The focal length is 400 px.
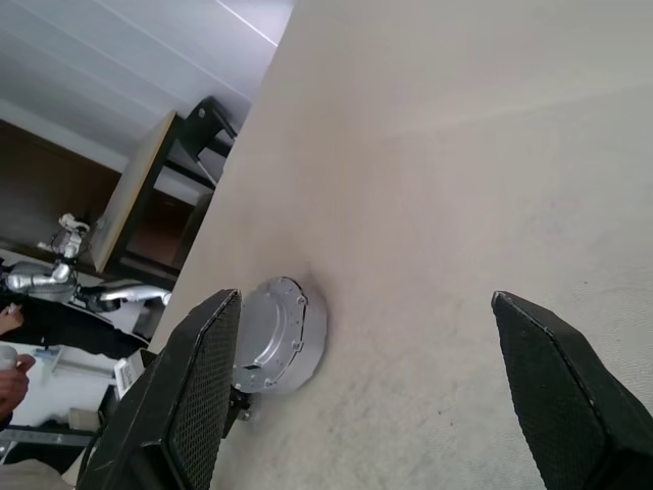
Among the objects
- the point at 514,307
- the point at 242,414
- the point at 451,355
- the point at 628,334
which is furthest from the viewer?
the point at 242,414

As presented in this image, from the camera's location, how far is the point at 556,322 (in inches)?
3.27

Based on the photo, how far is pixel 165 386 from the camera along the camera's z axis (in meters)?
0.07

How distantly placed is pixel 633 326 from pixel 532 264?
49 millimetres

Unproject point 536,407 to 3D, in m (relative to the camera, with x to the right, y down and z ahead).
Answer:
(0.045, 0.035, 0.083)

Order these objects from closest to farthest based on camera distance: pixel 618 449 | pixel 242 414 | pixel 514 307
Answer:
pixel 618 449, pixel 514 307, pixel 242 414

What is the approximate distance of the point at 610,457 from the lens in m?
0.06

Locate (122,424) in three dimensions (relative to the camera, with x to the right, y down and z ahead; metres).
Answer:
(-0.032, 0.029, 0.063)

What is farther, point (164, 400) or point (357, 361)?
point (357, 361)

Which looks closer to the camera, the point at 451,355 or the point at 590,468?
the point at 590,468

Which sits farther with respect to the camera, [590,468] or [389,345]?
[389,345]

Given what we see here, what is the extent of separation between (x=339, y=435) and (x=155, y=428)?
0.21m

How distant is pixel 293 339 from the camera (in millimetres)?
270

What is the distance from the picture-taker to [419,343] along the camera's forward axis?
231 mm

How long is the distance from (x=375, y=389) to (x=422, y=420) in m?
0.04

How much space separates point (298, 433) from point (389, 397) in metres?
0.08

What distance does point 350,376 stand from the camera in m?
0.26

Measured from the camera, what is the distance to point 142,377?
0.233 ft

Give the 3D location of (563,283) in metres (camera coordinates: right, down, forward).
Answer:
(0.111, 0.019, 0.181)

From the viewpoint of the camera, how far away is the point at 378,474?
0.718 ft

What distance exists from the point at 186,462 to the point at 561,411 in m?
0.07

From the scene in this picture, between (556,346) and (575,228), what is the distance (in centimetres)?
13.6

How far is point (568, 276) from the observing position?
0.593ft
